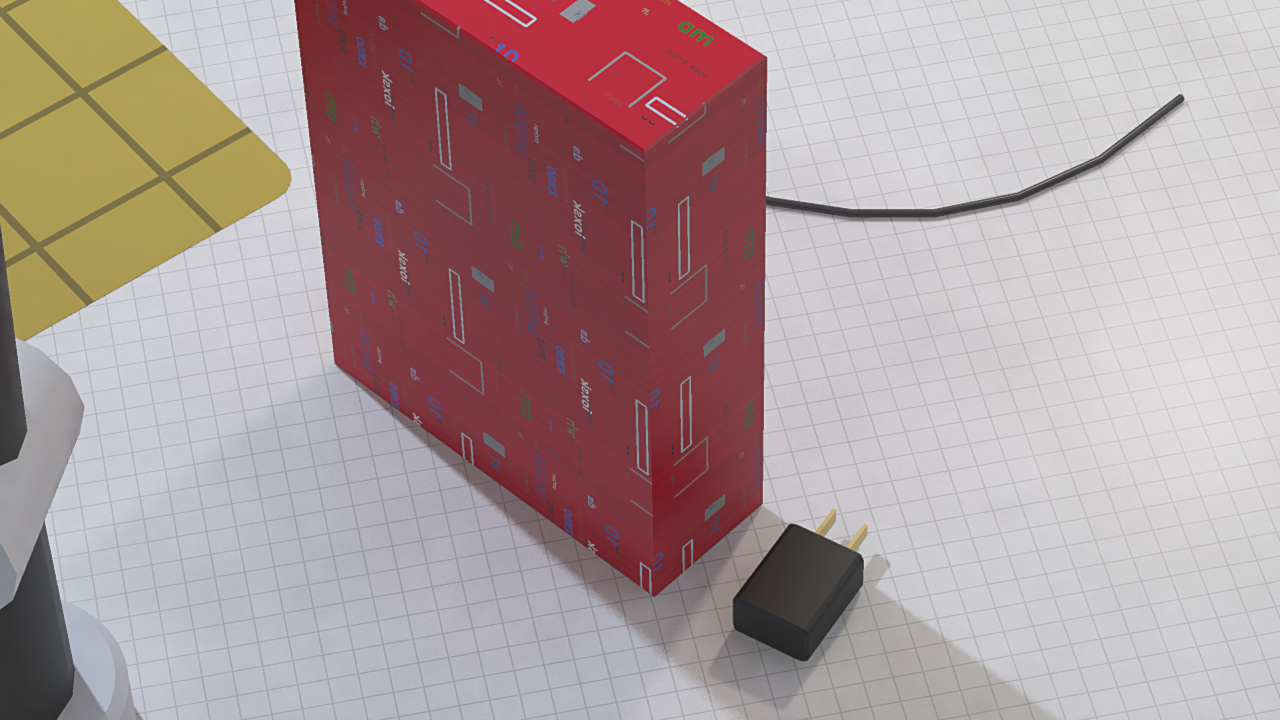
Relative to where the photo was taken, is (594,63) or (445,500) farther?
(445,500)

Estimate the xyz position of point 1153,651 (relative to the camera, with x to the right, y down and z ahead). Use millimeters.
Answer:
(177, 101, 1409)

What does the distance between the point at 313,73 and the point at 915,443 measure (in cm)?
26.2

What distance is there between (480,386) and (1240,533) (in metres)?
0.274

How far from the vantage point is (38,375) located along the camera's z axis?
127.6 centimetres

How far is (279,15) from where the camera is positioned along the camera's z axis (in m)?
1.623

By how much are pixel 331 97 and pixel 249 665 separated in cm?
19.9

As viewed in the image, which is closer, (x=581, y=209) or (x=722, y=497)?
(x=581, y=209)

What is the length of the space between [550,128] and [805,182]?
283 millimetres

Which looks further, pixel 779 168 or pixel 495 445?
pixel 779 168

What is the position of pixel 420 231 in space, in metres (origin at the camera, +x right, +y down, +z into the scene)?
(-0.075, -0.044, 1.393)

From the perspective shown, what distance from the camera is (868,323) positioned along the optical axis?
1511 millimetres

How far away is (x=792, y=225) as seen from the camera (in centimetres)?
154.4

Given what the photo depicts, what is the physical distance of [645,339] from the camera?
1.325 metres

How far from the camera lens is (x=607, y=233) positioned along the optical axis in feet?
4.275

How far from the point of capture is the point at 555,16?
1297mm

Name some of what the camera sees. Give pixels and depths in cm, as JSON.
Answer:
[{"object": "box", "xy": [554, 251], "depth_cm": 133.4}]

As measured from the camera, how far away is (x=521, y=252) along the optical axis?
1.351 meters
